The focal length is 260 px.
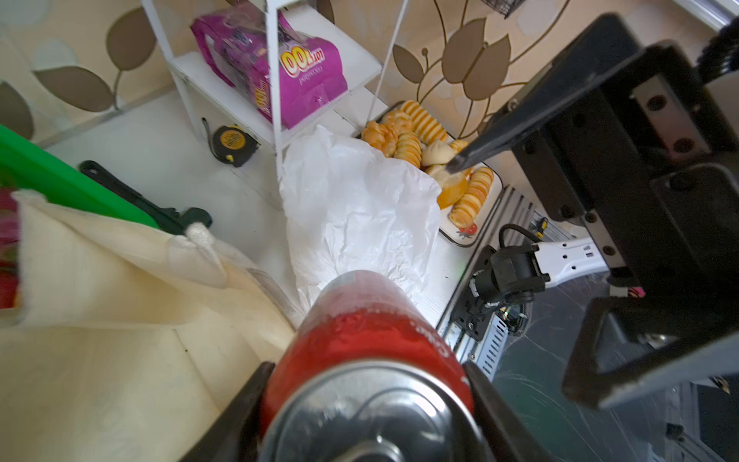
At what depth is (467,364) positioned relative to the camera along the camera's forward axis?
90 millimetres

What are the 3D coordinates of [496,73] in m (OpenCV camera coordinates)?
(0.282, -0.325, 0.568)

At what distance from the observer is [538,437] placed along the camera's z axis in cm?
45.4

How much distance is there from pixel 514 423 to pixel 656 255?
0.12 metres

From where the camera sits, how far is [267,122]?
14.53 inches

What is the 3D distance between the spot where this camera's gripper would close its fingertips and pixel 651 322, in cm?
13.4

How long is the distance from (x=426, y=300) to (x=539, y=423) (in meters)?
0.28

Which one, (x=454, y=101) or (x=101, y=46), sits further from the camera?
(x=454, y=101)

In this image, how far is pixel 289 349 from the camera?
0.07 meters

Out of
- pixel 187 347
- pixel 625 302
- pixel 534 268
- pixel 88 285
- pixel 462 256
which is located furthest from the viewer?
pixel 462 256

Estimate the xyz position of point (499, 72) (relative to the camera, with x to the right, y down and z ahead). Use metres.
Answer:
(0.287, -0.324, 0.565)

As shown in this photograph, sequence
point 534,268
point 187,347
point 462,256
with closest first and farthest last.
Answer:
point 187,347 < point 534,268 < point 462,256

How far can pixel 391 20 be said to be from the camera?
2.064 feet

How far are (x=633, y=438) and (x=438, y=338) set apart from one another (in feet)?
2.43

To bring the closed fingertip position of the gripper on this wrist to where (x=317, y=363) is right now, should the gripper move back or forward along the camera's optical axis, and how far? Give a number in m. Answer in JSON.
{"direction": "back", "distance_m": 0.033}

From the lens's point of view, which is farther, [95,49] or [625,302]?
[95,49]

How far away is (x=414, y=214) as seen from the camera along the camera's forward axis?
508 mm

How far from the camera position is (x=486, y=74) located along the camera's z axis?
22.86 inches

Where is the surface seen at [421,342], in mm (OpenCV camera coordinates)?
(14, 28, 69)

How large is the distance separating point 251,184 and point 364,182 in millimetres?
223

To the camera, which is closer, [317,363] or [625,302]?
[317,363]

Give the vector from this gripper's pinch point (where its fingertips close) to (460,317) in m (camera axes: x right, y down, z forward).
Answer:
(0.179, 0.106, 0.405)

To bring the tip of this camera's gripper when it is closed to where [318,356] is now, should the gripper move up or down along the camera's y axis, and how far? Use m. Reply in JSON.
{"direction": "up", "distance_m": 0.022}

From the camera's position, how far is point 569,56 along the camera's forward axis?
9.7cm

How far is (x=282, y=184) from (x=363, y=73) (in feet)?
0.80

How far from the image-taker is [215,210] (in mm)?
461

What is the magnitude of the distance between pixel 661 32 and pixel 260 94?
615 mm
